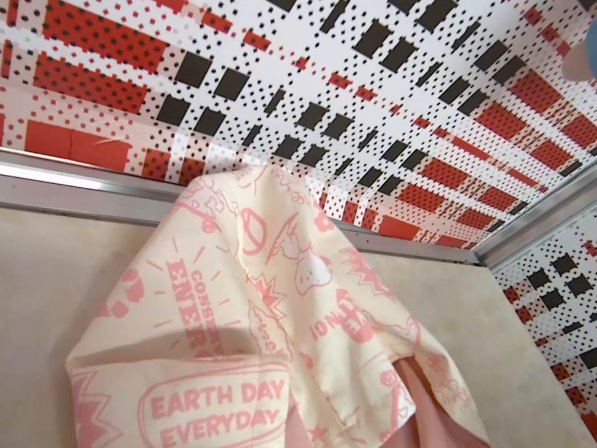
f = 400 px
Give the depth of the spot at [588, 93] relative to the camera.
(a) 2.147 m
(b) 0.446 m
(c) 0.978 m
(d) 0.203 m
(b) 0.446 m
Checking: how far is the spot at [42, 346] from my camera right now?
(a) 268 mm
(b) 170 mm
(b) 170 mm
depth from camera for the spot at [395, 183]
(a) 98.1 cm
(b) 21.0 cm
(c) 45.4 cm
(c) 45.4 cm
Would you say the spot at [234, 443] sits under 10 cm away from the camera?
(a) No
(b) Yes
(a) No
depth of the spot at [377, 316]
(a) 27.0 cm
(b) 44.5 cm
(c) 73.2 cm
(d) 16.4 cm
(a) 27.0 cm
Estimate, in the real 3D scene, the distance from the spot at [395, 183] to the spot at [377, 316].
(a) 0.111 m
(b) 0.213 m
(b) 0.213 m
